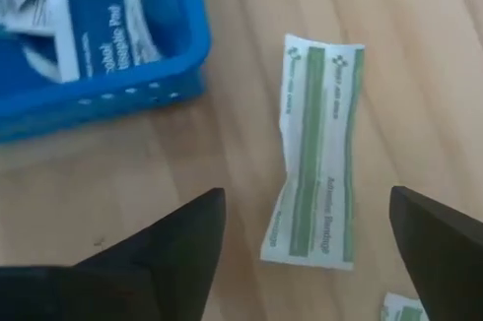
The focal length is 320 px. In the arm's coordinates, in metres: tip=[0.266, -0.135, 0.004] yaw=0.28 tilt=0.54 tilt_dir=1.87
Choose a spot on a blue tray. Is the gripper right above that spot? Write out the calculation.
Blue tray: at (86, 98)
Going straight down, the gripper lands at: (309, 200)
Offset right in the image ≈ -0.063 m
Offset up in the image ≈ 0.026 m
Image right, in the arm's axes = (cos(yaw), sin(yaw)) = (cos(0.28), sin(0.28)) = (0.961, 0.276)
Image up, in the arm's axes = (-sin(yaw), cos(yaw)) = (-0.276, 0.961)
Move = offset right × image right + offset up × image up = -0.063 × (0.961, 0.276) + 0.026 × (-0.276, 0.961) = (-0.068, 0.008) m
New position = tip + move = (0.266, -0.135) + (-0.068, 0.008) = (0.198, -0.127) m
Length of the move = √((-0.068)² + 0.008²) = 0.068 m
Lined up (within 0.02 m)? 0.068 ≥ 0.02, so no
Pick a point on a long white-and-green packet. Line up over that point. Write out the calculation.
Long white-and-green packet: at (317, 150)
Going straight down, the gripper lands at: (309, 200)
Offset right in the image ≈ 0.004 m
Offset up in the image ≈ 0.021 m
Image right, in the arm's axes = (cos(yaw), sin(yaw)) = (cos(0.28), sin(0.28)) = (0.961, 0.276)
Image up, in the arm's axes = (-sin(yaw), cos(yaw)) = (-0.276, 0.961)
Move = offset right × image right + offset up × image up = 0.004 × (0.961, 0.276) + 0.021 × (-0.276, 0.961) = (-0.002, 0.021) m
New position = tip + move = (0.266, -0.135) + (-0.002, 0.021) = (0.264, -0.114) m
Length of the move = √((-0.002)² + 0.021²) = 0.021 m
Lined up before moving (within 0.02 m)? 0.021 ≥ 0.02, so no
